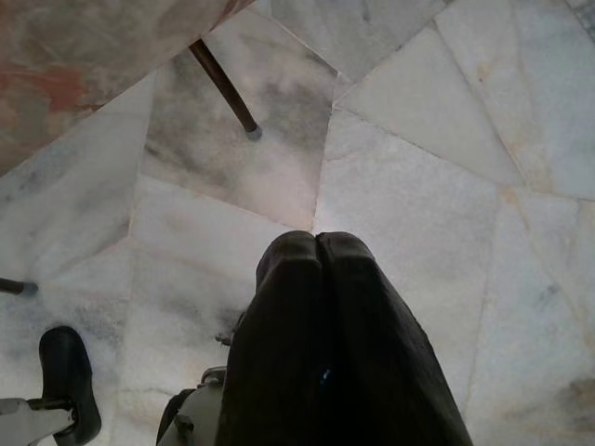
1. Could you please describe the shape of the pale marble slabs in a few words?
Irregular, straight-edged polygons
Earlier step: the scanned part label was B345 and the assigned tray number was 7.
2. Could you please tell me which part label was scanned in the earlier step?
The scanned part label was B345.
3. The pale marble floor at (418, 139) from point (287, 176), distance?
Estimated: 242 millimetres.
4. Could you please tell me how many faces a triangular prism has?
Five faces
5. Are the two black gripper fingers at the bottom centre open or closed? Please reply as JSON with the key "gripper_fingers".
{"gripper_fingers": "closed"}
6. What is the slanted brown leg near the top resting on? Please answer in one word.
Floor
